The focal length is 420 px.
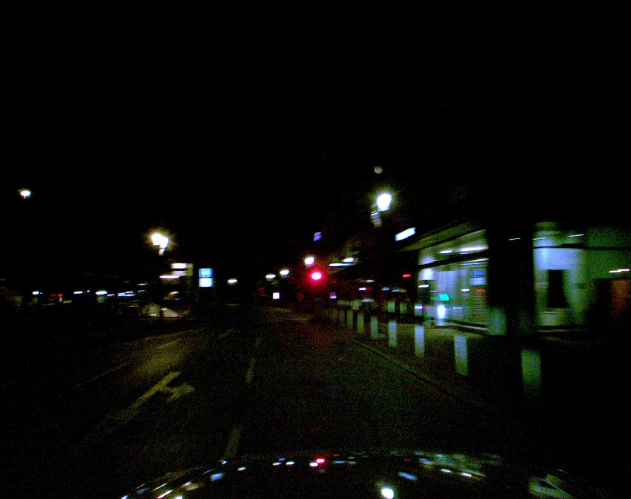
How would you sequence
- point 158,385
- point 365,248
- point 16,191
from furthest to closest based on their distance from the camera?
point 365,248 > point 16,191 > point 158,385

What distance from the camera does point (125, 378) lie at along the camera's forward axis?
833 centimetres

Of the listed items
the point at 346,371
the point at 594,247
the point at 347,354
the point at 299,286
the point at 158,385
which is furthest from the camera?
the point at 299,286

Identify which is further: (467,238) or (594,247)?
(467,238)

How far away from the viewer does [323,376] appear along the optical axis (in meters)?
7.57

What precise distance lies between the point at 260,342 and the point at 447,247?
9398 millimetres

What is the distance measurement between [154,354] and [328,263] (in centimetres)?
2653

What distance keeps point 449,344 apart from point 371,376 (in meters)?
4.13

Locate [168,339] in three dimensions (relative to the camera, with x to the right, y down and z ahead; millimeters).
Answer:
(-5515, 3365, 16153)

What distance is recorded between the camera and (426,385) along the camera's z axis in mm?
6414

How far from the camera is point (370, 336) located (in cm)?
1350

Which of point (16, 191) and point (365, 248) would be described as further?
point (365, 248)

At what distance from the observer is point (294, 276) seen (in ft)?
240

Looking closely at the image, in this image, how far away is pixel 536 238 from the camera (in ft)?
40.1

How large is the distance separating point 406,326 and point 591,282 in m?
7.09

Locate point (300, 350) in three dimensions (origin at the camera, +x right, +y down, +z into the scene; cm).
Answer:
(-40, 273, 1146)

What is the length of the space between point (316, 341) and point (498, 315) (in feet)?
19.4

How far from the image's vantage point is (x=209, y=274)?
113 ft

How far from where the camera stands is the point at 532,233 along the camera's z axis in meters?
12.3

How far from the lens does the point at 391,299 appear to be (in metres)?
23.8

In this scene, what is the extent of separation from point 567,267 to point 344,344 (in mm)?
7741

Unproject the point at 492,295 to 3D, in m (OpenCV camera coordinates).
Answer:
(5.67, 1.41, 12.89)

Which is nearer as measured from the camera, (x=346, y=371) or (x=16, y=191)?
(x=346, y=371)
